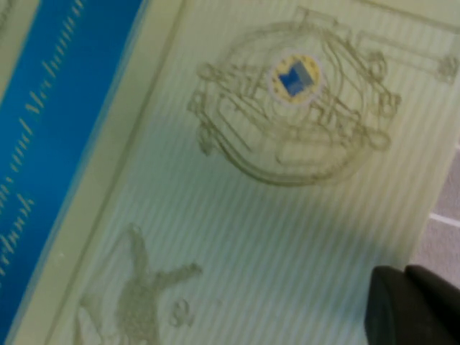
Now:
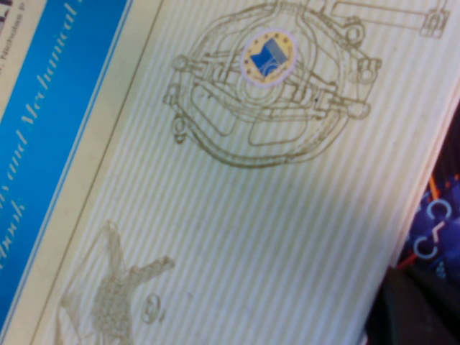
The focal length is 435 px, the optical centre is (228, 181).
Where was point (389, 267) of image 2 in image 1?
moved
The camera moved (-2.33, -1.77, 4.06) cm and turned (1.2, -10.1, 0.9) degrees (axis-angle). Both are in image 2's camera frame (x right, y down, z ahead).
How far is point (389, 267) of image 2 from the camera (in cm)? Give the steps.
Match in image 1: it moved, so can't triangulate
Depth ~ 11.1 cm
